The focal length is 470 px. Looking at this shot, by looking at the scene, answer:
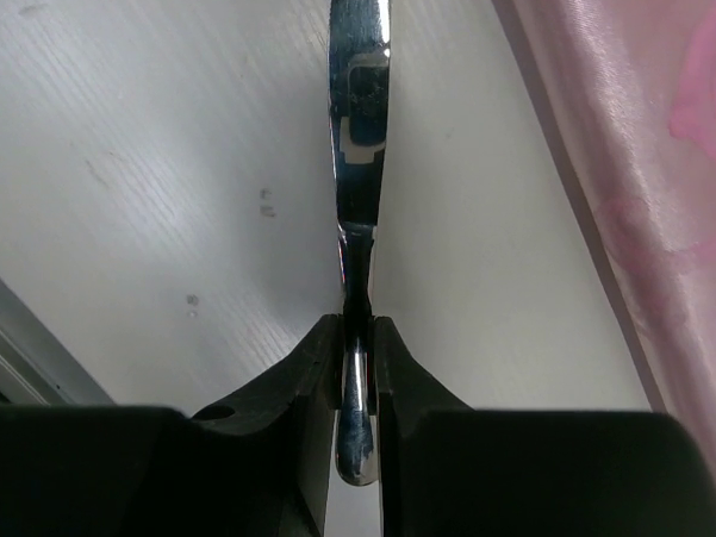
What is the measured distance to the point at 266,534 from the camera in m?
0.064

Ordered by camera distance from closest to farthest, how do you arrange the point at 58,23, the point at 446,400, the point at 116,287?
the point at 446,400, the point at 58,23, the point at 116,287

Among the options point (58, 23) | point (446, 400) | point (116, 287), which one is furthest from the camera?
point (116, 287)

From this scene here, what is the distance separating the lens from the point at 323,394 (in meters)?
0.103

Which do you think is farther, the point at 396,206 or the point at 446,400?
the point at 396,206

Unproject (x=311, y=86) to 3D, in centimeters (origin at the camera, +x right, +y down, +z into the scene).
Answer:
(-1.3, -5.2, 13.4)

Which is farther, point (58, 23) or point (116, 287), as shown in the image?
point (116, 287)

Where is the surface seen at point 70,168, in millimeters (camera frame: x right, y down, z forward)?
(-83, -29, 137)

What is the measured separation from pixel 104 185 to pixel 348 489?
0.139m

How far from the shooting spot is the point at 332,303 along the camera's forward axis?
0.156 meters

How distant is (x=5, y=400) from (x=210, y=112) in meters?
0.120

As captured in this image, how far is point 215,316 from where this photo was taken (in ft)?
0.509

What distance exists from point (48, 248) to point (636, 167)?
0.181 m

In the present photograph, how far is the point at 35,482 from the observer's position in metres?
0.031

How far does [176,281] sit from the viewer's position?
0.151m

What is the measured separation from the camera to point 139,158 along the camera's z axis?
0.451 feet

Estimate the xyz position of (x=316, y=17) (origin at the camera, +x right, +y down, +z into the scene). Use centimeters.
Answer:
(-1.1, -6.9, 12.8)

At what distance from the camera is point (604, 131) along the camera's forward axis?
0.134 m

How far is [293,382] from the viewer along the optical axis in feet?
0.300

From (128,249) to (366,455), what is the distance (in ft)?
0.323

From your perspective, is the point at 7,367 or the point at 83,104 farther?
the point at 7,367

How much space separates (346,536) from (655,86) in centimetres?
19.6

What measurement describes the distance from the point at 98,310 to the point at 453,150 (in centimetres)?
12.3
